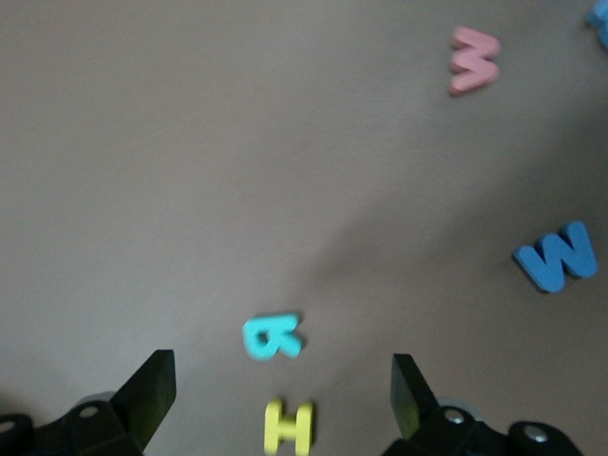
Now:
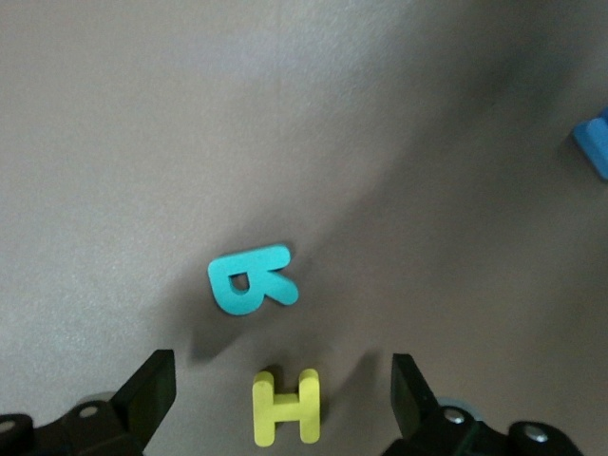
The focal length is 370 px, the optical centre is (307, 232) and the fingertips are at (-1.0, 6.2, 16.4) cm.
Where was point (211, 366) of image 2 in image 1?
[236, 395]
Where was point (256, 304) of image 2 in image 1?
[271, 353]
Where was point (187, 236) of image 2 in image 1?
[234, 302]
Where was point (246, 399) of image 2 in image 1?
[260, 420]
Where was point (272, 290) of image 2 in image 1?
[283, 344]
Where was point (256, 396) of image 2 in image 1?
[268, 418]
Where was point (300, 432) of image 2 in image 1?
[295, 449]
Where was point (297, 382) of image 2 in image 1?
[297, 412]
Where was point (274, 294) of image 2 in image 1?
[284, 347]
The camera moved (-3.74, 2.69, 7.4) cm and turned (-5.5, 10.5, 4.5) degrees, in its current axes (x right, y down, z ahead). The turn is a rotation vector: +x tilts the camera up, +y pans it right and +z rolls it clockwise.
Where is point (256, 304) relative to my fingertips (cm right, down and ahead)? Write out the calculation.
Match in image 1: (271, 353)
Lens distortion: small
With the camera's turn undone = (271, 353) rotated by (5.5, -10.5, -4.5) degrees = (211, 323)
Disparity in x = 211 - 256 = -45 px
Pixels from centre = 211 - 307 = -96 px
Depth = (focal length × move right - pixels from centre × move ahead) / disparity = (370 × (-3.74) - (-96) × 7.4) / (-45) = (-1383.8 - (-710.4)) / (-45) = -673.4 / (-45) = 15.0 cm
Right of the camera = (x - centre x) × depth / focal length = (256 - 307) × 15.0 / 370 = -2.1 cm
Down from the camera = (y - centre y) × depth / focal length = (304 - 232) × 15.0 / 370 = 2.9 cm
From the fingertips = (right, down, depth) - fingertips = (-2.1, 2.9, 15.0) - (-1.0, 6.2, 16.4) = (-1.1, -3.3, -1.4) cm
Between the fingers? no
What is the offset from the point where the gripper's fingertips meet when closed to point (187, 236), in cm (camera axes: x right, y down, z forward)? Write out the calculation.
Match in image 1: (234, 302)
Lens distortion: small
With the camera's turn undone = (234, 302) rotated by (5.5, -10.5, -4.5) degrees = (166, 277)
Disparity in y = 277 - 236 = 41 px
Pixels from centre = 277 - 232 = 45 px
Depth = (focal length × move down - pixels from centre × move ahead) / disparity = (370 × 2.69 - 45 × 7.4) / 41 = (995.3 - 333) / 41 = 662.3 / 41 = 16.2 cm
Right of the camera = (x - centre x) × depth / focal length = (187 - 307) × 16.2 / 370 = -5.3 cm
Down from the camera = (y - centre y) × depth / focal length = (236 - 232) × 16.2 / 370 = 0.2 cm
From the fingertips = (right, down, depth) - fingertips = (-5.3, 0.2, 16.2) - (-1.0, 6.2, 16.4) = (-4.3, -6.0, -0.2) cm
Between the fingers? no
